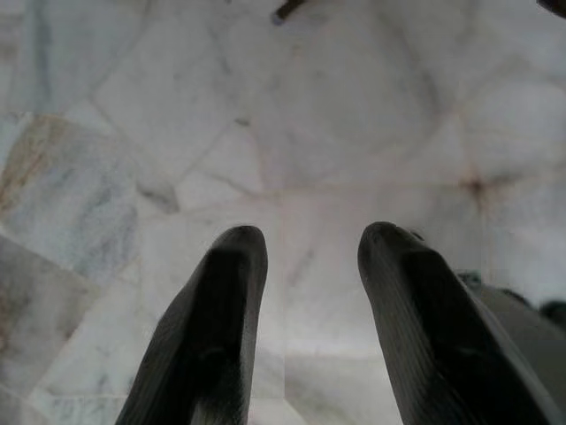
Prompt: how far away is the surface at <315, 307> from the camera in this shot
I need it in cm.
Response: I'd estimate 69.6cm.

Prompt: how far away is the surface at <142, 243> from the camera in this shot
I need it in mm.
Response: I'd estimate 791mm.

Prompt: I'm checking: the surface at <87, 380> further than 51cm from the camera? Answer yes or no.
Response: yes

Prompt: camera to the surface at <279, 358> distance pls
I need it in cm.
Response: Close to 70.7cm.

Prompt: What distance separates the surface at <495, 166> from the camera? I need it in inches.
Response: The depth is 25.1in.

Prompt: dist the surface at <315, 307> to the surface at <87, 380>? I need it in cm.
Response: It's about 56.0cm.

